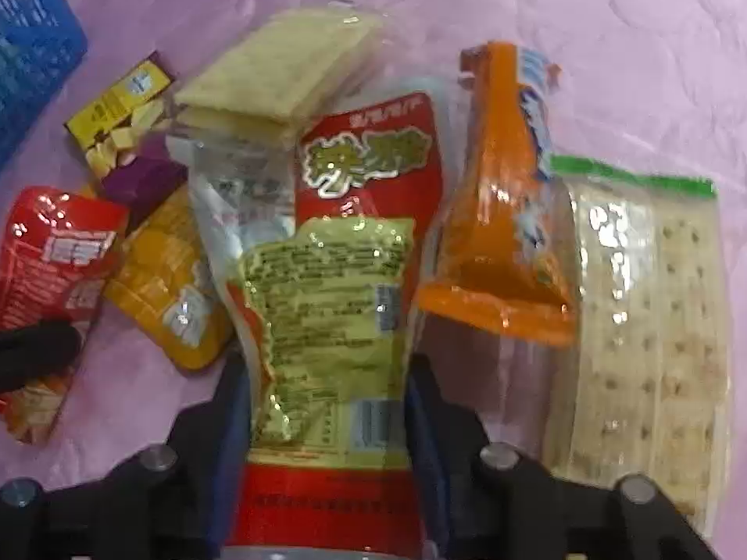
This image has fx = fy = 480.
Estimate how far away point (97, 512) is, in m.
0.062
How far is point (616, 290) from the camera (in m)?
0.111
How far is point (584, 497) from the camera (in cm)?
7.0
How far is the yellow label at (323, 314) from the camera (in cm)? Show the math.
True size ≈ 6.8 cm
Opposite edges: (319, 466), (326, 218)
Apparent size = √((326 − 319)² + (466 − 218)²) = 248 px
Distance = focal length × true size / apparent size = 480 × 6.8 / 248 = 13.2 cm
